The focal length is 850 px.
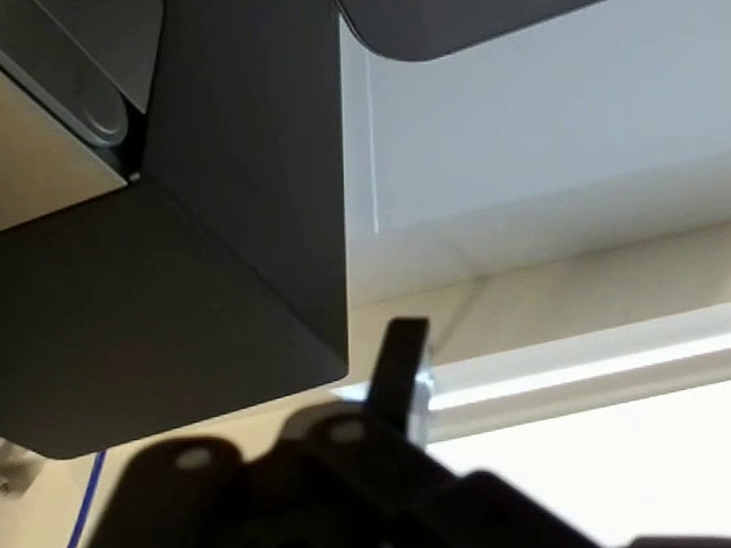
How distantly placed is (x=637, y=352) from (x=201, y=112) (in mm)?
664

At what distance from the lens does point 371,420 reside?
12.0 centimetres

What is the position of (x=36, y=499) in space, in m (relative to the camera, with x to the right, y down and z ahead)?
(-0.406, 0.284, 1.154)

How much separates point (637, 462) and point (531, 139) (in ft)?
1.17

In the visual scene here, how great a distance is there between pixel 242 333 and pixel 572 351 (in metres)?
0.57

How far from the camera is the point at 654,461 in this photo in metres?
0.86

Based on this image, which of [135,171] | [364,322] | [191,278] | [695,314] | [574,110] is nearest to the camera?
[135,171]

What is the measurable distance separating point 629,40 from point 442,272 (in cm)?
36.0

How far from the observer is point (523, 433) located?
0.94 m

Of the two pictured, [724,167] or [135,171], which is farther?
[724,167]

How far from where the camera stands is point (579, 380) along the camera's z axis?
3.085ft

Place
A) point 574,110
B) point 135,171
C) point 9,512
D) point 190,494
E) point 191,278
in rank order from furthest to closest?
1. point 9,512
2. point 574,110
3. point 191,278
4. point 135,171
5. point 190,494

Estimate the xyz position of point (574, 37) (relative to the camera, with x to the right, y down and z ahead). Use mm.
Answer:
(179, -204, 712)

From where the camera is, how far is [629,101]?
2.529 ft

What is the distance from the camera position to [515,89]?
29.97 inches

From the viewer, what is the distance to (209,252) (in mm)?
387

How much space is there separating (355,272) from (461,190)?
17.2 centimetres

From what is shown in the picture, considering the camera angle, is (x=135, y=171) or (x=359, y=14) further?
(x=359, y=14)

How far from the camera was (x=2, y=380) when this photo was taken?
47.0cm

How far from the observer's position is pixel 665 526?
823 mm

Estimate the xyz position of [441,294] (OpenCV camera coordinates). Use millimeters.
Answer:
(90, 24, 997)

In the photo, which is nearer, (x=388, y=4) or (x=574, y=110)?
(x=388, y=4)

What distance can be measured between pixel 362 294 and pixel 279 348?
0.55m
